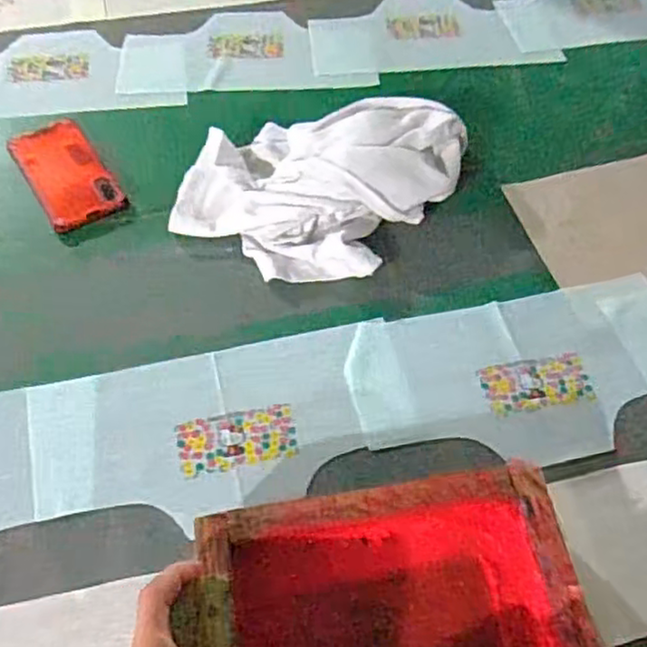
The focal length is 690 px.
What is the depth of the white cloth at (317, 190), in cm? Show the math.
Edge pixels: (168, 225), (462, 169)
Real span parallel to the image plane ≈ 31.9 cm
Span in the image = √((462 - 168)² + (225 - 169)²) = 299 px
Depth = focal length · real span / span in the image = 690 · 31.9 / 299 = 73.6 cm
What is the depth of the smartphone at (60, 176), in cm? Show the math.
Edge pixels: (39, 128), (94, 221)
Real span parallel to the image plane ≈ 11.9 cm
Span in the image = √((94 - 39)² + (221 - 128)²) = 108 px
Depth = focal length · real span / span in the image = 690 · 11.9 / 108 = 76.0 cm
